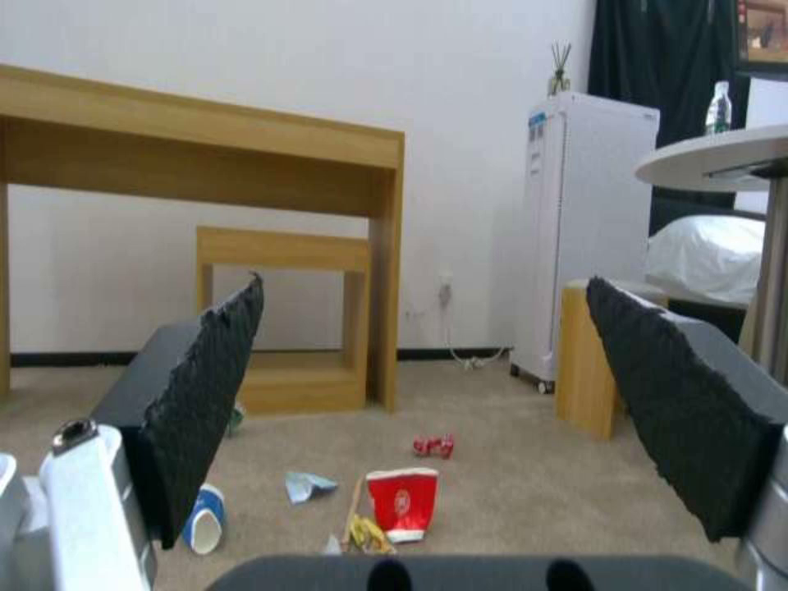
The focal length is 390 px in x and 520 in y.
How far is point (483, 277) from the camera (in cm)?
231.3
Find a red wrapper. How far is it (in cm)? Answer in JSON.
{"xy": [400, 493], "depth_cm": 84.9}
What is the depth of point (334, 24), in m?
1.974
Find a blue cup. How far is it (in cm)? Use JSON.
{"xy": [203, 528], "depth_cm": 75.8}
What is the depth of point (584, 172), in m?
1.767
